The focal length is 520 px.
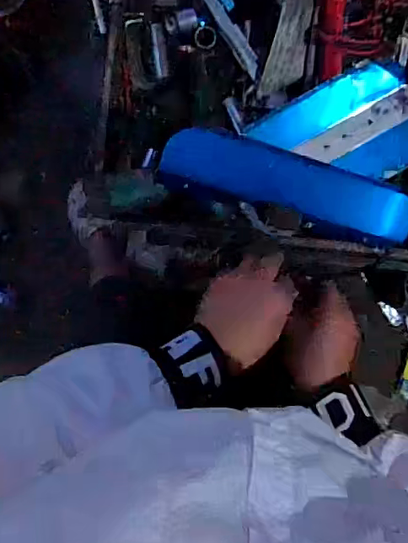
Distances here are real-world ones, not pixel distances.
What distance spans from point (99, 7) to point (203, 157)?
1.003 ft

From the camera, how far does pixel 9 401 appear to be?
359mm

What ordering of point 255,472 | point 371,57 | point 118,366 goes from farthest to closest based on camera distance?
point 371,57 → point 118,366 → point 255,472

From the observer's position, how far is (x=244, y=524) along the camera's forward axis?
269mm

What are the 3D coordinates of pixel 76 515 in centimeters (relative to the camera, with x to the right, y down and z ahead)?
(-5.9, 11.1, 24.4)

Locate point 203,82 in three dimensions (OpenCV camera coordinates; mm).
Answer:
(-2, -264, 695)

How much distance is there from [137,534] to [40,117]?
1.744 ft

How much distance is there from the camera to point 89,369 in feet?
1.339

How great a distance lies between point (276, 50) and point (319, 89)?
0.078m

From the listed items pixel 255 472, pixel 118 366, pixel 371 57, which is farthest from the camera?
pixel 371 57

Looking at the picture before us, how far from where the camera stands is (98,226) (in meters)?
0.480

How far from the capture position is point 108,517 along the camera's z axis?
0.242 m

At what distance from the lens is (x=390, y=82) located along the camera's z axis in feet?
2.146

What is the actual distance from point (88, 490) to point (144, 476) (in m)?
0.028

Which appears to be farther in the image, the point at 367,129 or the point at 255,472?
the point at 367,129

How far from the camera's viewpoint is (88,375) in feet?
1.328

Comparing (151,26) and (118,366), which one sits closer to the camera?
(118,366)

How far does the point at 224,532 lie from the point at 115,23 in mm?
619

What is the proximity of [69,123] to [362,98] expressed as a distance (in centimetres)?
38.1

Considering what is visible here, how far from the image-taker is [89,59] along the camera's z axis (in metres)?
0.650

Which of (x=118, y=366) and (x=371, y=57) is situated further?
(x=371, y=57)

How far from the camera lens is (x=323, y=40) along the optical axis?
64.5 cm

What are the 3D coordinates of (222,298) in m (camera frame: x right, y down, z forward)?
(0.016, 0.024, 0.495)
